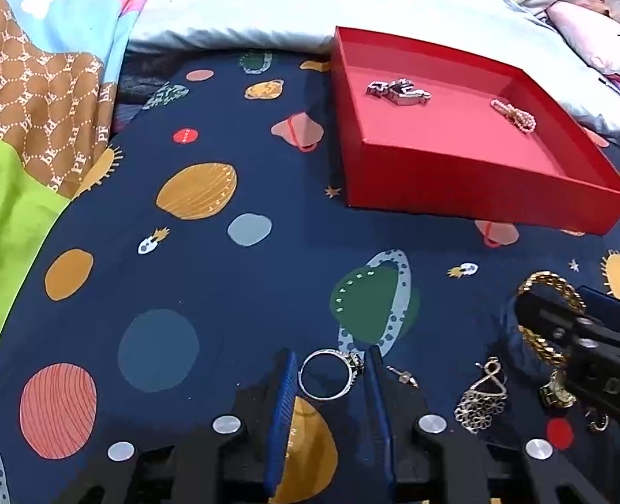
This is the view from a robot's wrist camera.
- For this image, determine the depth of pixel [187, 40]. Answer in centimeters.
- ~33.2 cm
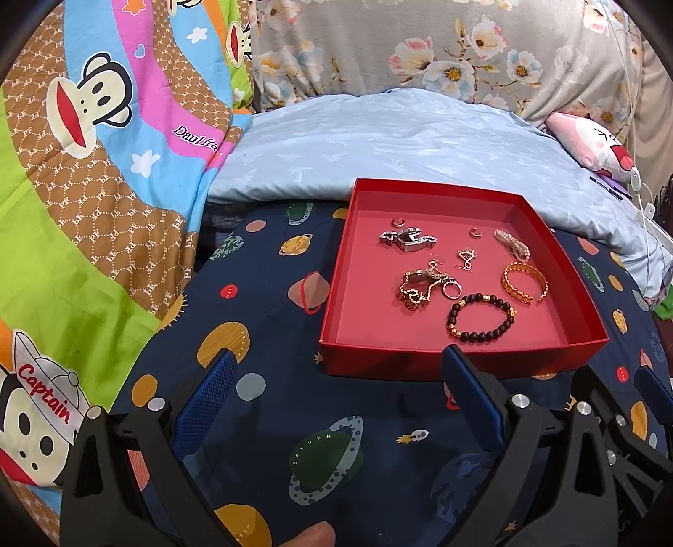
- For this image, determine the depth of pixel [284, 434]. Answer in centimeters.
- ~15.3 cm
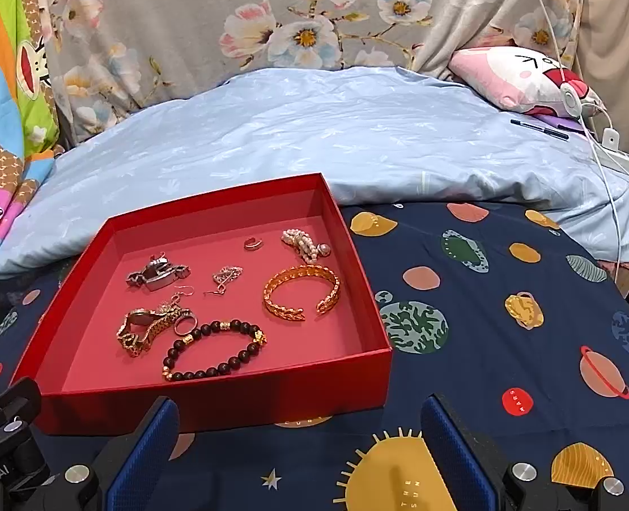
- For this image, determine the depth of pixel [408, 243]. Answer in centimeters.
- ~31.5 cm
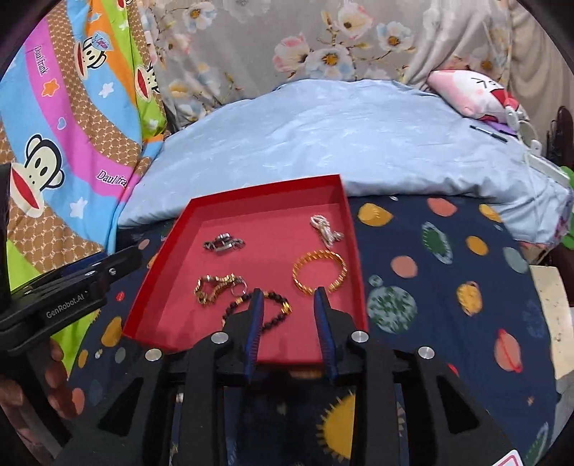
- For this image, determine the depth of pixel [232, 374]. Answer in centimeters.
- ~6.5 cm
